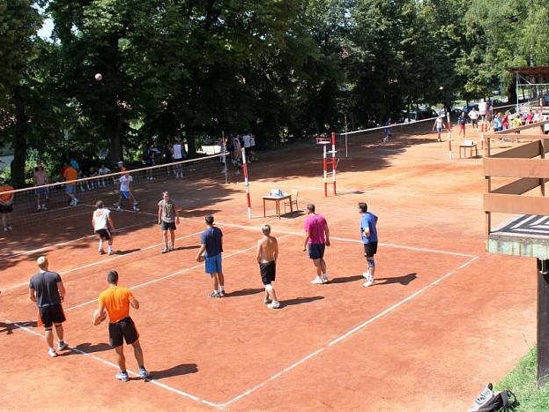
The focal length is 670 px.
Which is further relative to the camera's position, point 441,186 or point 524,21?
point 524,21

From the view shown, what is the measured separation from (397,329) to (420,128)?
4521 centimetres

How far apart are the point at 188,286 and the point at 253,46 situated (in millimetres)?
23445

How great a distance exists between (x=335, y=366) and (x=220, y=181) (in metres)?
22.2

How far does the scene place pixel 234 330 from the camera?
12.9m

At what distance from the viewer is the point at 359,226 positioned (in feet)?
68.6

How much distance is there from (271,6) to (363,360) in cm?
2784

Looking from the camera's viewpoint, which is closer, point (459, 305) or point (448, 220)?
point (459, 305)

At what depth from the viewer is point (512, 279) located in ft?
48.6

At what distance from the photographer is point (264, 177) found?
109 ft

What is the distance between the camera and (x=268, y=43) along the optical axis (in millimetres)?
36787

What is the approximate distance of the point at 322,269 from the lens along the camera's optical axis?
15.3 m

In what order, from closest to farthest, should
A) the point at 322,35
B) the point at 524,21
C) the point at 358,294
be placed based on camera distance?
1. the point at 358,294
2. the point at 322,35
3. the point at 524,21

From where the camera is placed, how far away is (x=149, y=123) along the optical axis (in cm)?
4142

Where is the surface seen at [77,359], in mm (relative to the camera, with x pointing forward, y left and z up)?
(12130, 3586, -2786)

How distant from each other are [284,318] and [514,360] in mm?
4513

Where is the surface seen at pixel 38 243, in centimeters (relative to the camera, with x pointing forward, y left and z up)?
(2192, 775, -121)

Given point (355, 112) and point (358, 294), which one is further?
point (355, 112)

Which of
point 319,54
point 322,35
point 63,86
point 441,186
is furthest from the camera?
point 322,35

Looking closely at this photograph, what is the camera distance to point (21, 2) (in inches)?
1057

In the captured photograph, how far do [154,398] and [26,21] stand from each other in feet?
70.8

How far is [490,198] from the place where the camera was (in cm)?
851

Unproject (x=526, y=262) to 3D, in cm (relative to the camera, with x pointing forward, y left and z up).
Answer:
(1582, -601, -135)
